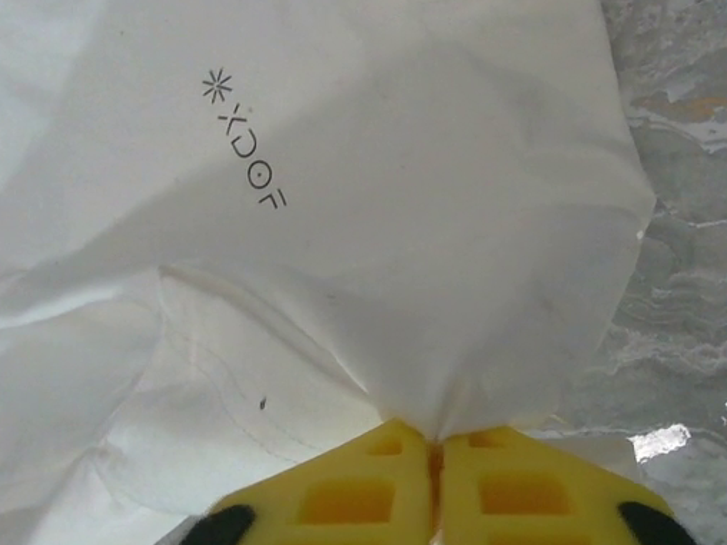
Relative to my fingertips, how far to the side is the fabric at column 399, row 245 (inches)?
Left 0.5 inches.
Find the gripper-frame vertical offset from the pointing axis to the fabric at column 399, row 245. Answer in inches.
Down 1.6 inches.
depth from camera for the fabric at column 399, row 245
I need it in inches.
About 9.9 inches.
